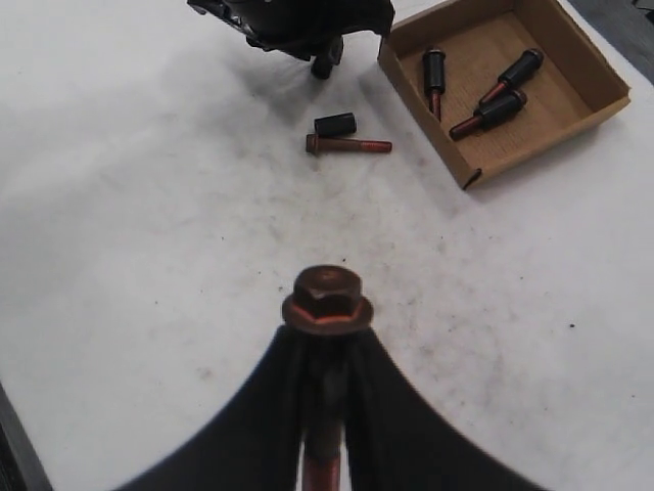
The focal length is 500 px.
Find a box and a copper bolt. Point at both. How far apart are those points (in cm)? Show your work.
Box: pixel (575, 91), depth ~ 45.7 cm
Copper bolt: pixel (317, 145), depth ~ 41.5 cm
Difference in the image plane ~ 24.0 cm
Depth difference = 45.7 - 41.5 = 4.2 cm
Total distance = sqrt(difference in the image plane**2 + depth difference**2) = sqrt(24.0**2 + 4.2**2) = 24.4 cm
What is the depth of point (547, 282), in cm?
39.8
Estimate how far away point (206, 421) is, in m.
0.355
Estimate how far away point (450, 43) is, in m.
0.470
